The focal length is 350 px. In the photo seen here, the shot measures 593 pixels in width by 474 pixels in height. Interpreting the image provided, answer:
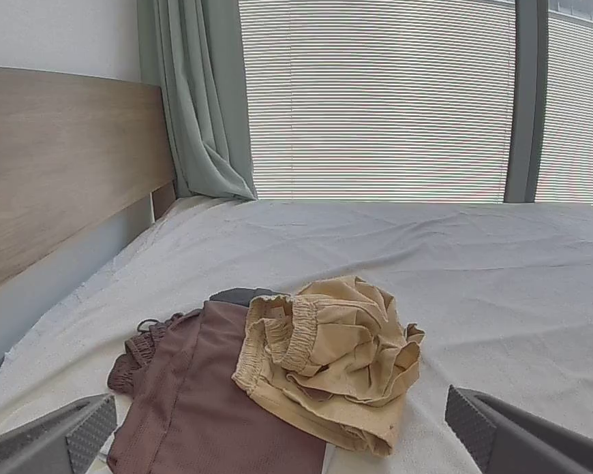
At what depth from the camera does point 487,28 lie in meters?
1.36

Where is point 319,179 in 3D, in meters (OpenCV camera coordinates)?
(0.101, -0.253, 1.541)

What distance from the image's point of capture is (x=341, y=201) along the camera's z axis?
4.730 feet

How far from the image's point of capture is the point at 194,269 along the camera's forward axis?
819 millimetres

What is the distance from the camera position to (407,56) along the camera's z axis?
1.39m

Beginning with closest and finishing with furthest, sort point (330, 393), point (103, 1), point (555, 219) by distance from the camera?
point (330, 393) < point (103, 1) < point (555, 219)

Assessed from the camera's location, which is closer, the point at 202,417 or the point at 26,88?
the point at 202,417

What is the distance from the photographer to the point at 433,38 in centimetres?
137.0

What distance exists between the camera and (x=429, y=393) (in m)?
0.47

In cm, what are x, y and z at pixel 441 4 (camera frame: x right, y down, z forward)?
(65.8, -102.1, 132.2)

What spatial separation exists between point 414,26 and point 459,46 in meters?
0.23

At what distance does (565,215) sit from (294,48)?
135.0 centimetres

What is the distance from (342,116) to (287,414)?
1.31m

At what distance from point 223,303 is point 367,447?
0.32 metres

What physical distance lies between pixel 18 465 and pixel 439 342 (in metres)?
0.62

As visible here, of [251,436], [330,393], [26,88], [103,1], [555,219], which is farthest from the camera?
[555,219]

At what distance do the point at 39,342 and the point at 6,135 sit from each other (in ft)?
1.27

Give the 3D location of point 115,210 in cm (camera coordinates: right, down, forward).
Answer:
(-51.9, -7.5, 93.5)

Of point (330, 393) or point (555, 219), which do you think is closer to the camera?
point (330, 393)

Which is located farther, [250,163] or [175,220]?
[250,163]

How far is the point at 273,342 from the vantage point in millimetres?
469

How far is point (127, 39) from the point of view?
1.06 meters

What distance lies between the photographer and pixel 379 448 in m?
0.36
